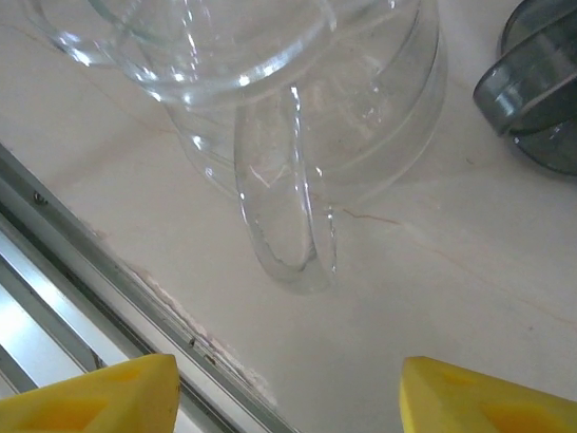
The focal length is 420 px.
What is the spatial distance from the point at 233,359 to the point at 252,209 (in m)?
0.061

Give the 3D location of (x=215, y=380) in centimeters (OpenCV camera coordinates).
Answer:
(-2.9, 6.6, 16.4)

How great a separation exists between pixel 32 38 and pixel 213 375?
20.5 cm

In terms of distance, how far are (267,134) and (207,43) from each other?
0.056m

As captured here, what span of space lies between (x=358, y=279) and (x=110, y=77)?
6.17 inches

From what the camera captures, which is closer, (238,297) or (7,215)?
(238,297)

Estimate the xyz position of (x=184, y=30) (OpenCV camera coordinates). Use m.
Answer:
(-0.050, -0.090, 0.200)

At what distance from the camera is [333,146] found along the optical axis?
17.3 cm

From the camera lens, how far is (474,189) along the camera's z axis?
0.513 feet

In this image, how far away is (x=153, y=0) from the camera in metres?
0.210

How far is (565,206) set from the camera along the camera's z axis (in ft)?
0.486

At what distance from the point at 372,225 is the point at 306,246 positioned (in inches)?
1.08

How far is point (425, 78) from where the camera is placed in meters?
0.170

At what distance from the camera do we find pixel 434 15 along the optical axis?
6.89 inches

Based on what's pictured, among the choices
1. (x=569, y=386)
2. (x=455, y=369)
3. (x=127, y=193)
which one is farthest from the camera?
(x=127, y=193)

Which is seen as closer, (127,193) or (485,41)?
(485,41)

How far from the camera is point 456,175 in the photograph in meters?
0.159

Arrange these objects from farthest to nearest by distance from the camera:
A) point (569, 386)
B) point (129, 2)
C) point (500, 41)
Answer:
point (129, 2)
point (500, 41)
point (569, 386)

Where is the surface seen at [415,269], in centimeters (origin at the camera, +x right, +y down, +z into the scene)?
(4.7, 2.0, 15.5)

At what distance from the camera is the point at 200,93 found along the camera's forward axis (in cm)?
19.0

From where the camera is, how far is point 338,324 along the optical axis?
0.516ft
